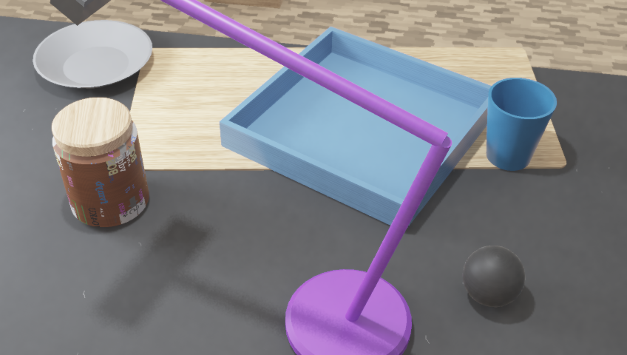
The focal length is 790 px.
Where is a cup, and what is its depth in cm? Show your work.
Location: (512, 131)
Opposite edges: (519, 169), (523, 77)
Apparent size = sqrt((523 - 519)**2 + (169 - 77)**2) = 92 px
True size ~ 10.0 cm
Distance = focal length * true size / apparent size = 790 * 10.0 / 92 = 85.9 cm
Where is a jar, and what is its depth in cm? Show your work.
Location: (100, 161)
Opposite edges: (85, 99), (116, 225)
Apparent size = sqrt((116 - 85)**2 + (225 - 99)**2) = 130 px
True size ~ 12.9 cm
Distance = focal length * true size / apparent size = 790 * 12.9 / 130 = 78.4 cm
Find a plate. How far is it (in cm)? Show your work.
Location: (92, 54)
Opposite edges: (34, 53), (151, 53)
Apparent size = 151 - 34 = 117 px
True size ~ 14.6 cm
Distance = focal length * true size / apparent size = 790 * 14.6 / 117 = 98.6 cm
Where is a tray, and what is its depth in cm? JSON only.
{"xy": [355, 129], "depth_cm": 91.5}
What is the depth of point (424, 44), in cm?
249.1
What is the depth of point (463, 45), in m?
2.487
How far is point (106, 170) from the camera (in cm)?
74.9
